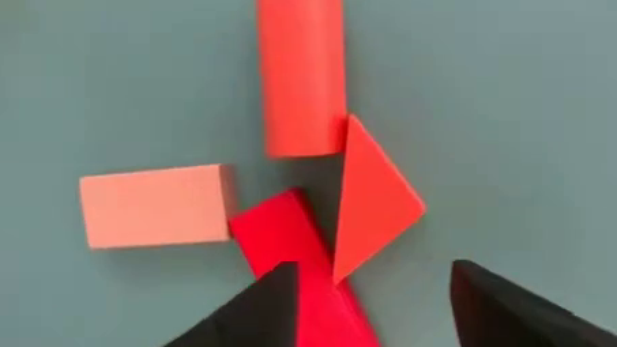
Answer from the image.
> Hey, the place where the red bar at x=312, y=306 is: how would the orange triangle at x=367, y=200 have to move to get there, in the camera's left/right, up/down and forward/back? No need to be exact.
2 cm to the left, then 4 cm down, then 2 cm forward
> Is the salmon block at x=155, y=206 small enough across to fit between gripper fingers set to 5.9 cm?
yes
> From the camera's view, to reach the salmon block at x=155, y=206, which way must the orange cylinder at x=301, y=60 travel horizontally?
left
> Ignoring left and right, is the orange cylinder at x=301, y=60 up or down from the orange triangle at x=367, y=200 in the picture?
up
> Which way, up or down in the image, would the orange cylinder at x=301, y=60 have to slide to end up at the salmon block at x=155, y=206?
down
